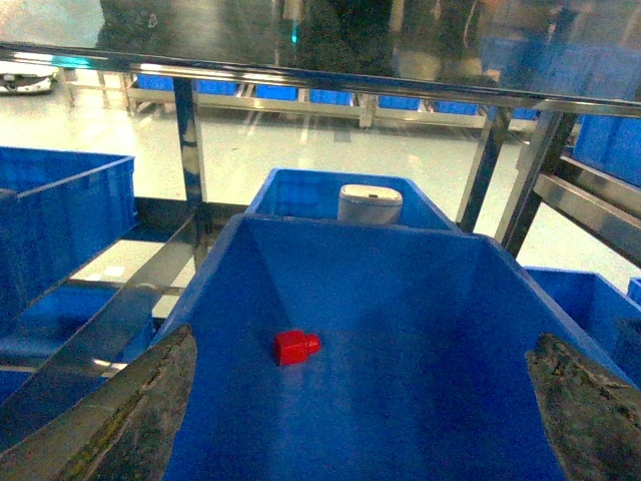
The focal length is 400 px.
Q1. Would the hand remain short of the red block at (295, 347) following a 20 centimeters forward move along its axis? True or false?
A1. true

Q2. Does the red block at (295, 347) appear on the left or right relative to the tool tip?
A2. left

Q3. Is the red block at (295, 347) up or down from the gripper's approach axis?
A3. down

